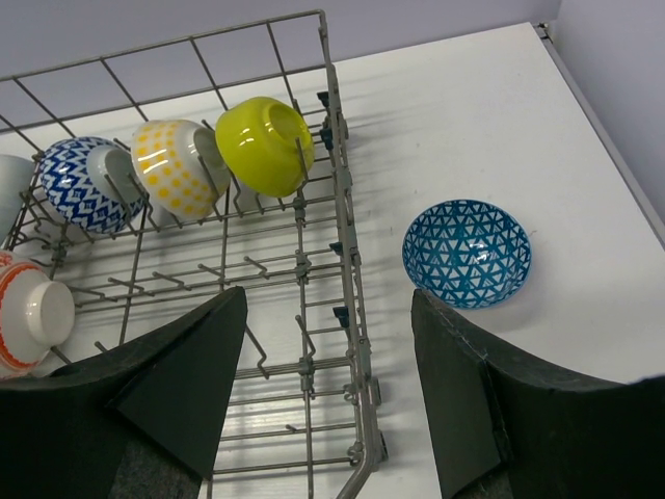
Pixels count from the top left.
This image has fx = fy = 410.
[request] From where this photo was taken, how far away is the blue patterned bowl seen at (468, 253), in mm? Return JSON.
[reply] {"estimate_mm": 424}
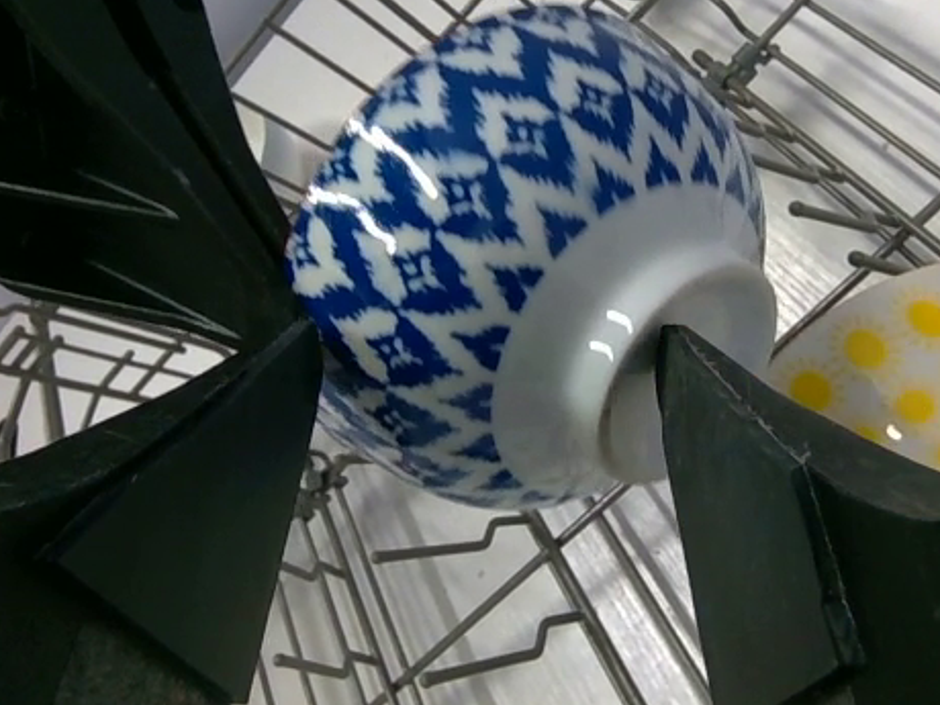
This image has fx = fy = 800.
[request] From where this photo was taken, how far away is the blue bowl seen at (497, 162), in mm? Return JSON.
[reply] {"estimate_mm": 134}
